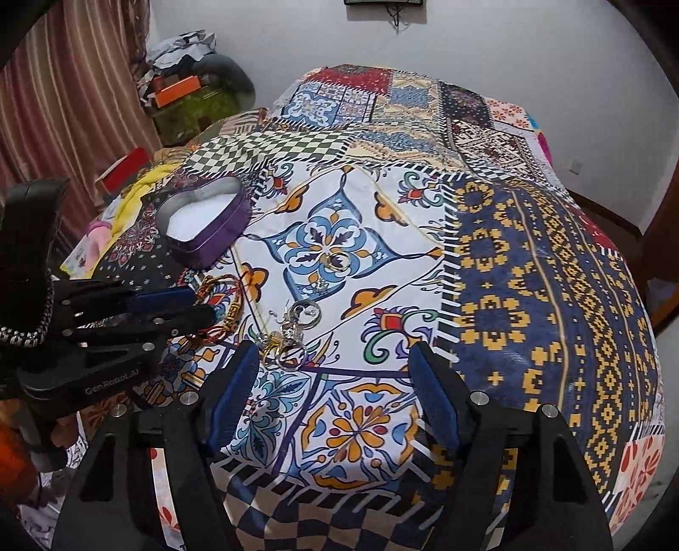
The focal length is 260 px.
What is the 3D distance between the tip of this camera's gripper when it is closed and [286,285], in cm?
8.2

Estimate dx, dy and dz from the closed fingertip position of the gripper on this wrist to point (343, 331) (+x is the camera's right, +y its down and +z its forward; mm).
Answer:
(6, -5, 28)

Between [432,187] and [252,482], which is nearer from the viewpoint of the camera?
[252,482]

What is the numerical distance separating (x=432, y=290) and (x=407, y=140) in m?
0.27

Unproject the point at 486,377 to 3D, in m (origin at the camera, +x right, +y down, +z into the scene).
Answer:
(0.067, 0.042, 0.093)

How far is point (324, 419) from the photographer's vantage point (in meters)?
0.12

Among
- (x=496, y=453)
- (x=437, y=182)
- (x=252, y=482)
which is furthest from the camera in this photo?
(x=437, y=182)

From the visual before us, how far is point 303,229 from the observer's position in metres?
0.23

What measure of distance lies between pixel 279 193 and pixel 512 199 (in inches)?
8.76

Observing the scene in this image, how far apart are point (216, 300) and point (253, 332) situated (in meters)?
0.05

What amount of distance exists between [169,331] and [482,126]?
0.71 m

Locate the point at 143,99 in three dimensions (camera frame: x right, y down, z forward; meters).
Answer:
(-1.243, -1.197, 1.080)

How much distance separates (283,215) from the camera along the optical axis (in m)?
0.24

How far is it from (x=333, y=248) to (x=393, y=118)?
470 millimetres

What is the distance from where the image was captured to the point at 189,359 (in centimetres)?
15.7

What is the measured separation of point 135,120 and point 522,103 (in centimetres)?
234.6

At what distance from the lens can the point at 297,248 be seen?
0.22m

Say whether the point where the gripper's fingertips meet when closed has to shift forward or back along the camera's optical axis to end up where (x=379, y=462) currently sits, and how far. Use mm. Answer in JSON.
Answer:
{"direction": "back", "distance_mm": 45}

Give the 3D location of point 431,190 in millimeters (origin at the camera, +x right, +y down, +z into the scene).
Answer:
(93, -84, 222)

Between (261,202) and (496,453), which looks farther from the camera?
(261,202)

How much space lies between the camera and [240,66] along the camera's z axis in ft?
3.99

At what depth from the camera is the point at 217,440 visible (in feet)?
0.20

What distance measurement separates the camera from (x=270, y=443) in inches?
4.31

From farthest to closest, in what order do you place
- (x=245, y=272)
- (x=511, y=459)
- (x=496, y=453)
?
(x=245, y=272) → (x=511, y=459) → (x=496, y=453)

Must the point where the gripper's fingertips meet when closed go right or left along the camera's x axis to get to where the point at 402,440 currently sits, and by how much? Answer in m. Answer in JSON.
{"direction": "right", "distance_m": 0.028}

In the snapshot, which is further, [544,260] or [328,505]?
[544,260]

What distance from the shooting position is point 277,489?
90 millimetres
